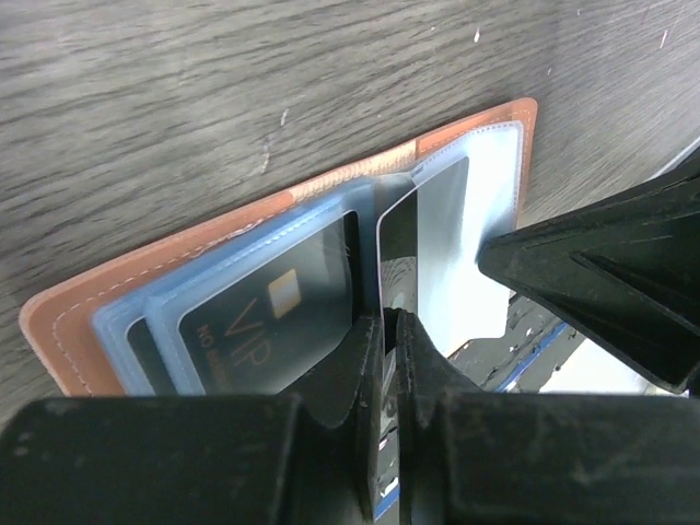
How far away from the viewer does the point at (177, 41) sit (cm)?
It's about 8.9 cm away.
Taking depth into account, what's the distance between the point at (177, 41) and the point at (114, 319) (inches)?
2.2 in or so.
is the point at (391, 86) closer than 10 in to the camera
yes
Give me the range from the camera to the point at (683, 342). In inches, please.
The point at (683, 342) sits about 5.6 in away.
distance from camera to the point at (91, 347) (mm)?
Around 100 mm.
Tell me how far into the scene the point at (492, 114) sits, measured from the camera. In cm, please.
Estimated at 15.8 cm.
